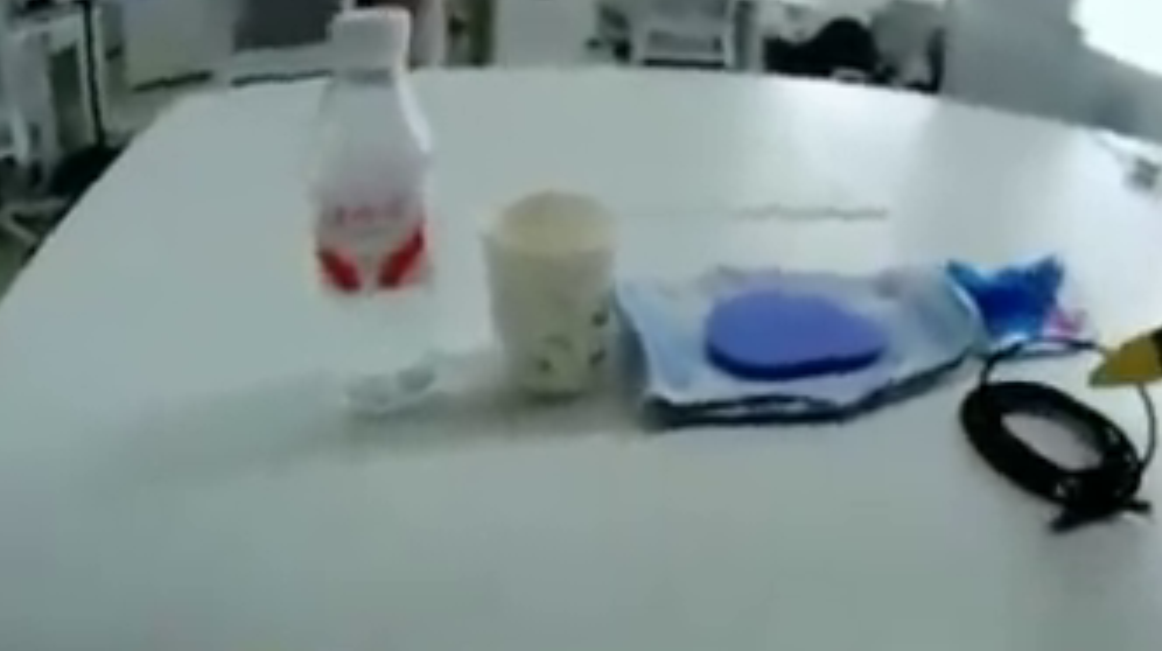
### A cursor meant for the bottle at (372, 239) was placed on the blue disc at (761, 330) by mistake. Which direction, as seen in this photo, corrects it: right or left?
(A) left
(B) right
A

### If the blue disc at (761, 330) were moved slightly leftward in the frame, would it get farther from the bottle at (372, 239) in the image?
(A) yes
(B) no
B

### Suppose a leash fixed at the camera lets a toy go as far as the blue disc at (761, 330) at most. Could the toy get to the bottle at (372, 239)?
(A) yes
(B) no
A

